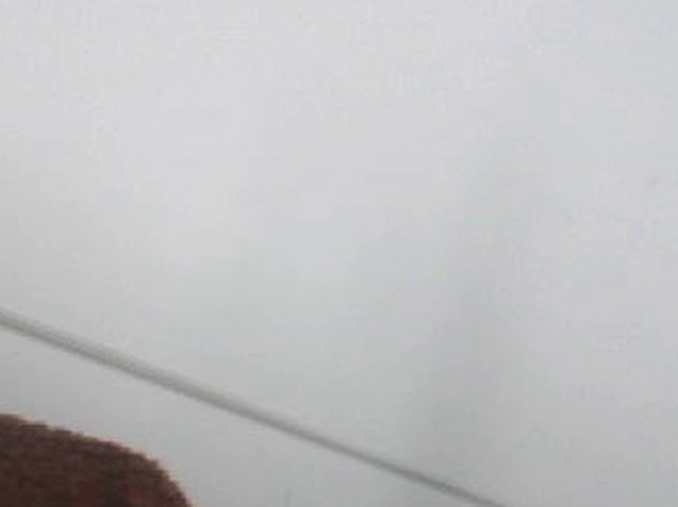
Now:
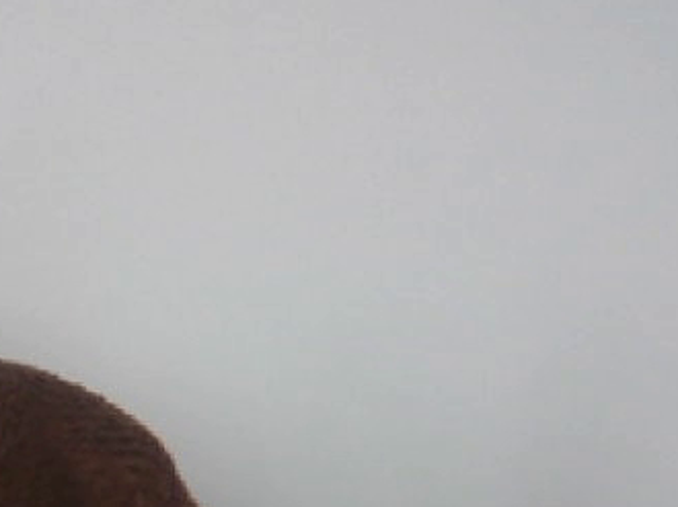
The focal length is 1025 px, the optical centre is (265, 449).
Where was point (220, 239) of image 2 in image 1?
[190, 33]
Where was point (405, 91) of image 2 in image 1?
out of view
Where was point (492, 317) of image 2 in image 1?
[427, 121]
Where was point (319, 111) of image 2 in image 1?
out of view
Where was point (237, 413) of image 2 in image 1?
[205, 205]
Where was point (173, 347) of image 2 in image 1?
[149, 140]
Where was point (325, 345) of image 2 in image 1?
[282, 143]
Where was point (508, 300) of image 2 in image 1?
[443, 105]
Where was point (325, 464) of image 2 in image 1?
[279, 253]
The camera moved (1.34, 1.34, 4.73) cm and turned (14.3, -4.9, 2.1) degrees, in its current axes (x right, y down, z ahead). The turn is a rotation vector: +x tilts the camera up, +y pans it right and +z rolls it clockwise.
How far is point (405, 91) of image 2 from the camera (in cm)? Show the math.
Same point in image 1: out of view, so can't triangulate
Depth by eye ≈ 31.6 cm
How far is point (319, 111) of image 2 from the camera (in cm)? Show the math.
Same point in image 1: out of view, so can't triangulate
Depth by eye ≈ 30.3 cm
